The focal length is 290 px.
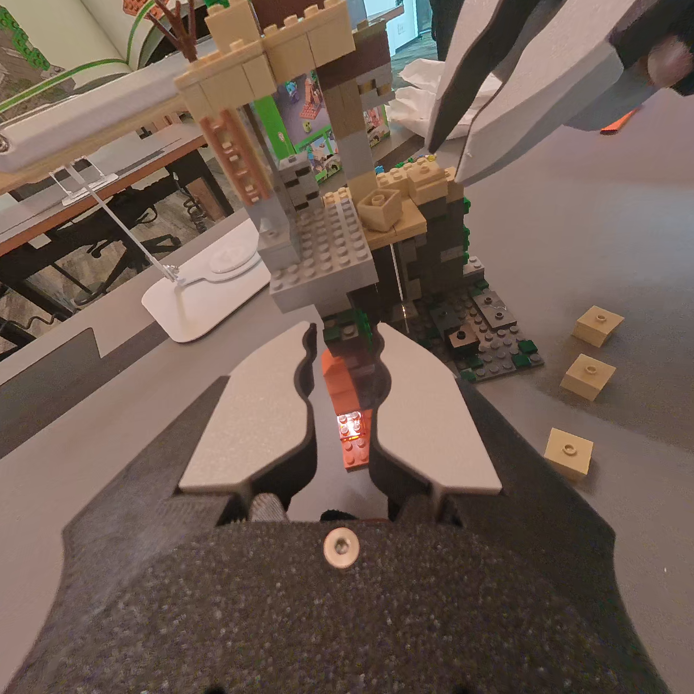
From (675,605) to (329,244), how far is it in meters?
0.20

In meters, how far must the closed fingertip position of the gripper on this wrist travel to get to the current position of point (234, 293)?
0.21

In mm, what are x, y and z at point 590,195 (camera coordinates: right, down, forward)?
(214, -133, 256)

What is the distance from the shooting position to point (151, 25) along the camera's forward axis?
0.643 ft

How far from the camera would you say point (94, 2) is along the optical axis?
0.20 metres

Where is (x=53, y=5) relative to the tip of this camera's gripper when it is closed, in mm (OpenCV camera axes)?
(-195, -219, 51)

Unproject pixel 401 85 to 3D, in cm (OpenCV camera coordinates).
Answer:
(65.4, -314.7, 349.9)

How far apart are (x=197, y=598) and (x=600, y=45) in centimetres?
15.9

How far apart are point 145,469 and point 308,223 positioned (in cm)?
13.7

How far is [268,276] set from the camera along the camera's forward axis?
31.7 cm

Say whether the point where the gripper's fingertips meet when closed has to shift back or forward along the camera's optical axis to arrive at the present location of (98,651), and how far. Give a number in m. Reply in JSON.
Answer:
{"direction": "back", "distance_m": 0.105}

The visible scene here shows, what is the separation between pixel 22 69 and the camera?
0.19m

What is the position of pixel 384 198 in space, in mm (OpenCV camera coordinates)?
(20, -80, 156)

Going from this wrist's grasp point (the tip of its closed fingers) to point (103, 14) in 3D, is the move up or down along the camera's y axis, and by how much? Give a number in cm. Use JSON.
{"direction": "up", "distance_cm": 22.3}

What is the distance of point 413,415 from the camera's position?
3.16 inches

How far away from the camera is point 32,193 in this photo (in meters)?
1.60

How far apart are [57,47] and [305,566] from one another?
33.7 centimetres

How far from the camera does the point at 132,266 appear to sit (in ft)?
7.35

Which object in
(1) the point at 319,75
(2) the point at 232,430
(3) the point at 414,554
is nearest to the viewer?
(3) the point at 414,554

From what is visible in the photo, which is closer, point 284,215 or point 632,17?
point 632,17

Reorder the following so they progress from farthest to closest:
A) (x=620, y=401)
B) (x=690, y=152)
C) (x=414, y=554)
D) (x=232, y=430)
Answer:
1. (x=690, y=152)
2. (x=620, y=401)
3. (x=232, y=430)
4. (x=414, y=554)

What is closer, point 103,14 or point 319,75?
point 319,75

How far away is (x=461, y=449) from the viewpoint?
0.233ft

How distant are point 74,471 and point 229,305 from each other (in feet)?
0.60

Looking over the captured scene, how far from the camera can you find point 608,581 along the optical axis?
0.05m

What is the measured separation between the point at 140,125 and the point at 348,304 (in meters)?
0.26

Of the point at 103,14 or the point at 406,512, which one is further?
the point at 103,14
